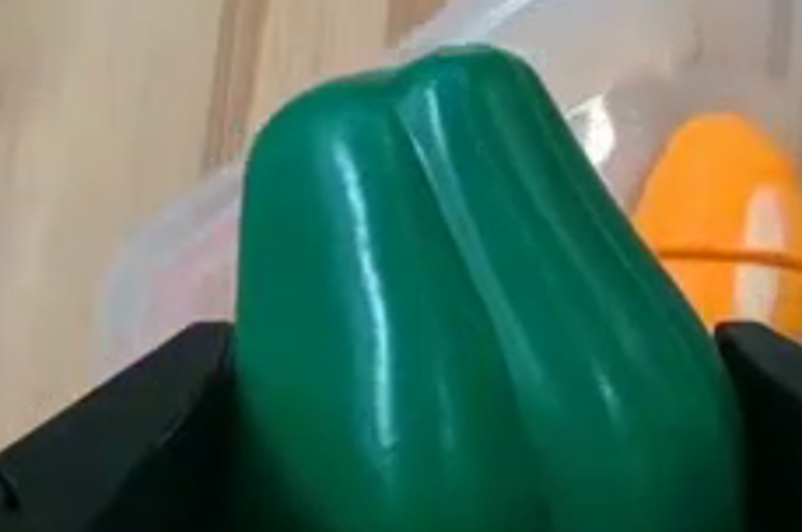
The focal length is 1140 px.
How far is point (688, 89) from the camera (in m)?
0.29
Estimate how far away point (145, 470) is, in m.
0.08
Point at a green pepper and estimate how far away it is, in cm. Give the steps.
Position in the image: (488, 432)
Edge pixels: (235, 366), (728, 386)
Span in the image = √((728 − 235)² + (386 − 366)²) = 493 px
Real span ≈ 4.0 cm
Depth = focal length × real span ÷ span in the image = 1140 × 4.0 ÷ 493 = 9.2 cm
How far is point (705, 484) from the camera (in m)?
0.09
